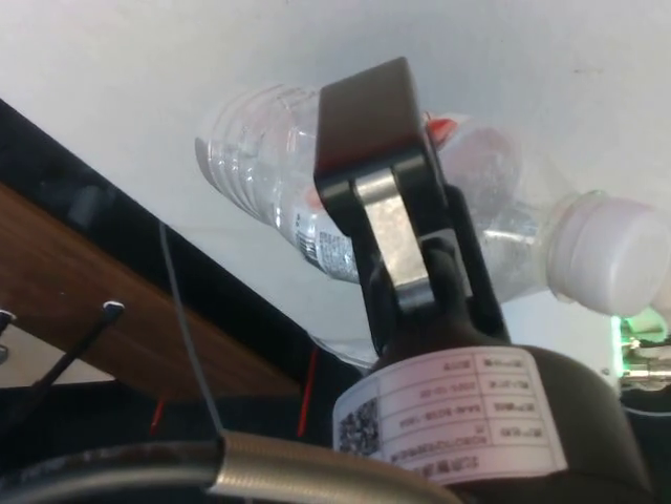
- the spot at (156,163) or the spot at (102,351) nearer camera: The spot at (156,163)
- nearest pick (the spot at (5,383), the spot at (294,58)): The spot at (294,58)
- the spot at (244,295) depth value: 1.118 metres
- farther from viewpoint the spot at (21,223) vs the spot at (608,107): The spot at (21,223)
